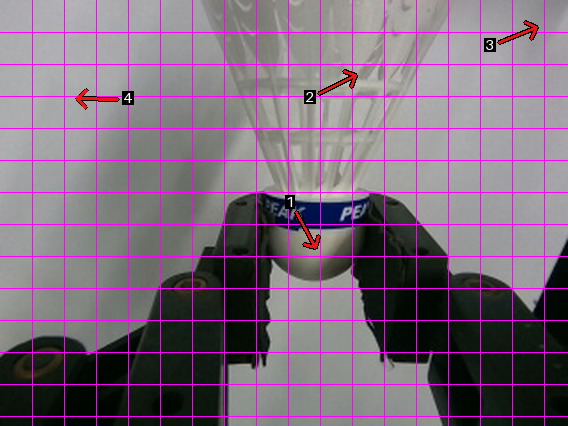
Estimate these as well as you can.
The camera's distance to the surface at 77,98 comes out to 20 centimeters.
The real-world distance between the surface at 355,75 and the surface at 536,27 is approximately 22 centimeters.
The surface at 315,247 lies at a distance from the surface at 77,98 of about 17 centimeters.
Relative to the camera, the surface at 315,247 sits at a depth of 9 centimeters.
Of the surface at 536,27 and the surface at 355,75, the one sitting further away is the surface at 536,27.
